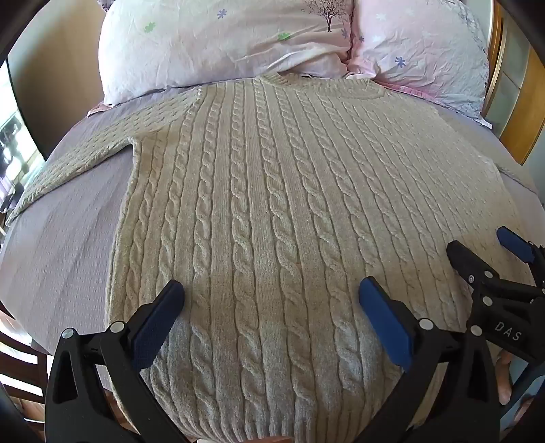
What's the range from the camera to the spot at pixel [448, 219]? 5.1 inches
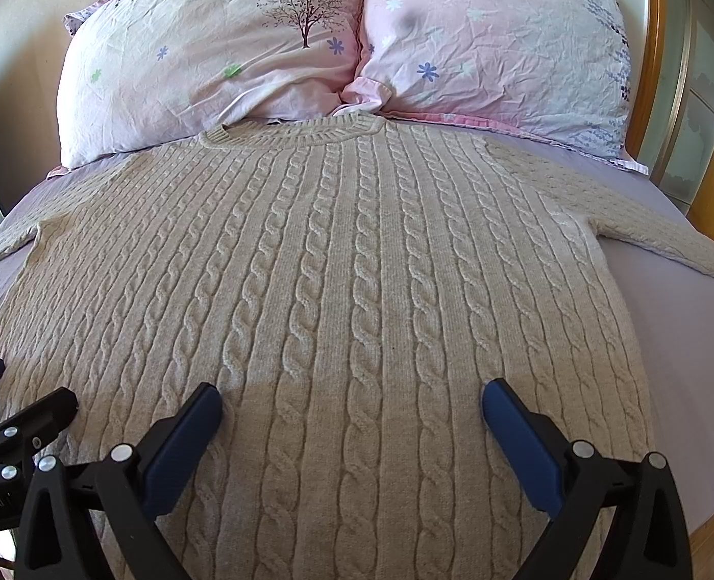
What's the range from the camera to the spot at pixel [149, 181]? 9.8 inches
